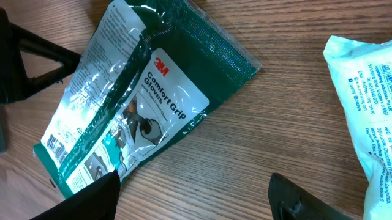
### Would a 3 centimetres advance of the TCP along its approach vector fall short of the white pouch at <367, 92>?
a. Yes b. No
b

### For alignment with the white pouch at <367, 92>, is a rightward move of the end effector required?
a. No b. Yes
b

